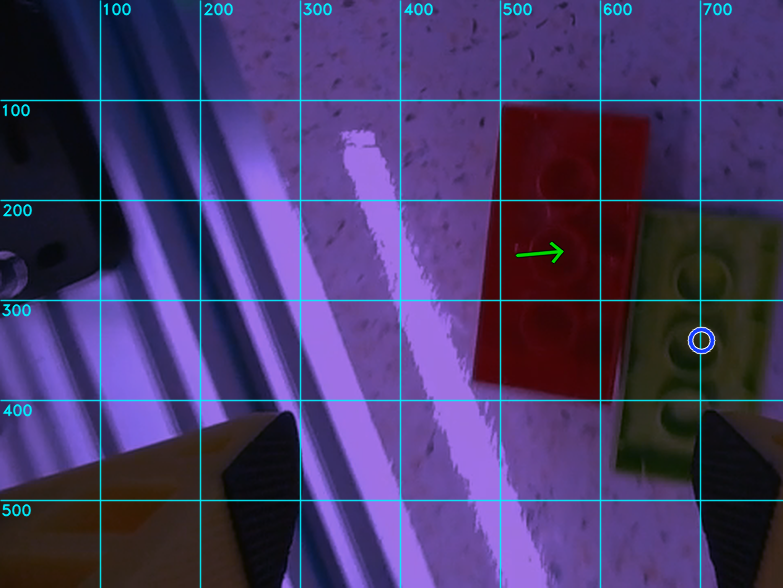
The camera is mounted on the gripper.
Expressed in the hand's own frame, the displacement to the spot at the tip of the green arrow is 1.4 centimetres to the right, 0.2 centimetres up and 5.3 centimetres forward.
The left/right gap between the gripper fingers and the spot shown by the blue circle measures 4.8 centimetres to the right.
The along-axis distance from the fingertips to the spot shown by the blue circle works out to 5.0 centimetres.
